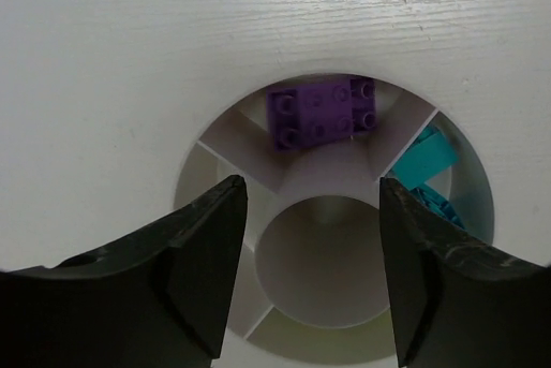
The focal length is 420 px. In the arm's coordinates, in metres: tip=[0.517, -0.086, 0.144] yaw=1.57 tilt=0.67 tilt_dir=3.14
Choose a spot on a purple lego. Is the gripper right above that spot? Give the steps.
Purple lego: pixel (309, 114)
Spot straight below the gripper: (316, 153)
Error right in the image ≈ -0.005 m
Error up in the image ≈ 0.013 m
Image right, in the arm's axes = (cos(yaw), sin(yaw)) = (cos(1.57), sin(1.57)) = (0.001, 1.000)
Image up, in the arm's axes = (-sin(yaw), cos(yaw)) = (-1.000, 0.001)
Move = error right × image right + error up × image up = -0.005 × (0.001, 1.000) + 0.013 × (-1.000, 0.001) = (-0.013, -0.005) m
New position = tip + move = (0.517, -0.086) + (-0.013, -0.005) = (0.504, -0.091) m
Length of the move = √((-0.013)² + (-0.005)²) = 0.014 m
Lined up (within 0.02 m)? 0.014 < 0.02, so yes
